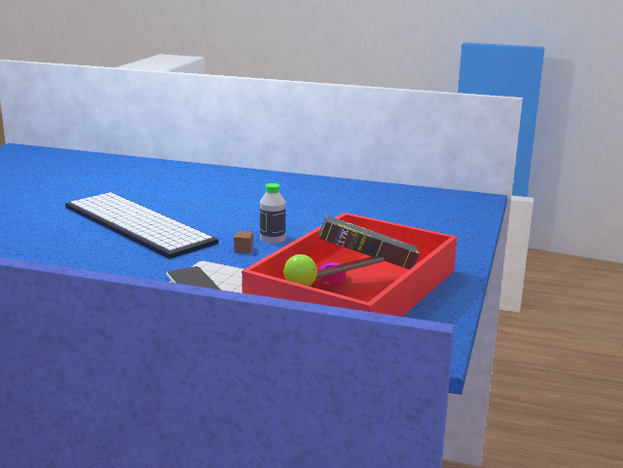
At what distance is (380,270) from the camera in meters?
1.644

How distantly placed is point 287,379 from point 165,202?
3.931 feet

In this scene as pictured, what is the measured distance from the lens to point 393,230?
169.3 cm

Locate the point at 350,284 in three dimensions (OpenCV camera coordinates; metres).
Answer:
(0.077, 0.098, 1.579)

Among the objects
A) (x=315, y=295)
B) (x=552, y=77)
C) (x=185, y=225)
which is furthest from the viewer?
(x=552, y=77)

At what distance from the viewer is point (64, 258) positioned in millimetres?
1680

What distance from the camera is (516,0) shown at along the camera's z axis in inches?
147.88

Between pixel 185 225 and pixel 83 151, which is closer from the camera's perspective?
pixel 185 225

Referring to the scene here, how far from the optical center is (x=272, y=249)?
1.751 m

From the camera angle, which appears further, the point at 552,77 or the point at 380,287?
the point at 552,77

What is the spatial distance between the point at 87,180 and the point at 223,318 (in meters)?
1.398

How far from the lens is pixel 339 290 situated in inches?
61.14

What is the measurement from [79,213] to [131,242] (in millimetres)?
232

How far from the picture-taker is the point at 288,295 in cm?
141.1

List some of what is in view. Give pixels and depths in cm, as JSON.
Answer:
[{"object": "bottle", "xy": [273, 214], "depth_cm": 176.0}, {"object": "box", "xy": [368, 242], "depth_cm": 156.1}]

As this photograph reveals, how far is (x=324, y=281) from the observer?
159.0cm

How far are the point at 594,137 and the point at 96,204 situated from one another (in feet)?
8.705

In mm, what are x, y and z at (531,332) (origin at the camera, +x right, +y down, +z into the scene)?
(887, 397, 3252)
